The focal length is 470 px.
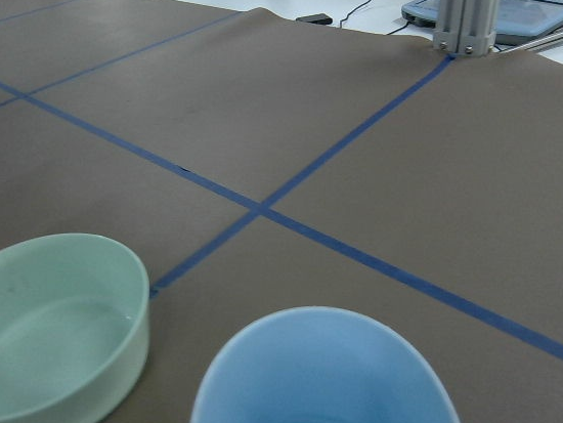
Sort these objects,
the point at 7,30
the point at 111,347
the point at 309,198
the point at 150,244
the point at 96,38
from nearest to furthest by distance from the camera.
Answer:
the point at 111,347 < the point at 150,244 < the point at 309,198 < the point at 96,38 < the point at 7,30

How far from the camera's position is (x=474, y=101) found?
490mm

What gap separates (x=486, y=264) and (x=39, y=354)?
0.28 metres

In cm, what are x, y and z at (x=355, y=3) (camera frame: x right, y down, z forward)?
(17.9, -50.2, 114.3)

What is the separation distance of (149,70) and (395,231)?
1.450ft

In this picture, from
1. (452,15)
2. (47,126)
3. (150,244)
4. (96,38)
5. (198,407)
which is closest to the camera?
(198,407)

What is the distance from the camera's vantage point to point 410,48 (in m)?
0.62

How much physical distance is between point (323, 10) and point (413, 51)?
0.58m

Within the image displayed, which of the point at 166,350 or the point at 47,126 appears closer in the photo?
the point at 166,350

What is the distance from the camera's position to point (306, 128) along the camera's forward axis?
0.47 metres

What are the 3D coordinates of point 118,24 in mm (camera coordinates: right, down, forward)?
(-285, -327, 821)

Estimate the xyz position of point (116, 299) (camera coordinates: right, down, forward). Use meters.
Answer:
(-0.101, 0.054, 0.287)

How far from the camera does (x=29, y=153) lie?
0.47m

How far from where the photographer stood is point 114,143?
18.71 inches

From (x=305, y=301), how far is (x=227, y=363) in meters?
0.13

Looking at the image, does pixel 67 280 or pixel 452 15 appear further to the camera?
pixel 452 15

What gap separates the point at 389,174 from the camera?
39.5cm

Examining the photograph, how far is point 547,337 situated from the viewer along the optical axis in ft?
0.86

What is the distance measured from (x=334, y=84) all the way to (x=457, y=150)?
7.30 inches

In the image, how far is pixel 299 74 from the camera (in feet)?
1.91

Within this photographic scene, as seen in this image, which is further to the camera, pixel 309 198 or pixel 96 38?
pixel 96 38

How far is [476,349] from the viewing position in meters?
0.26

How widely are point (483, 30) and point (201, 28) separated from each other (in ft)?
1.41
